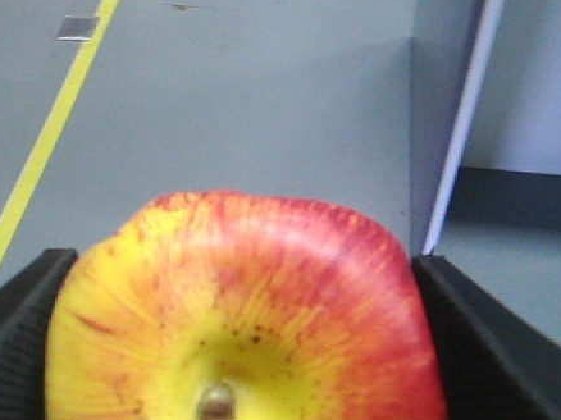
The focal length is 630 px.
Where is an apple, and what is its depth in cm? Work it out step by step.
Pixel: (240, 329)
Edges: (49, 329), (428, 329)
Apparent size = 428 - 49 = 379 px
Actual size ≈ 6.1 cm
Distance from the camera = focal length × actual size / apparent size = 630 × 6.1 / 379 = 10.1 cm
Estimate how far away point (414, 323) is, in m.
0.102
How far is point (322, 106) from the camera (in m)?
1.694
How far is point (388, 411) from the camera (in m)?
0.097
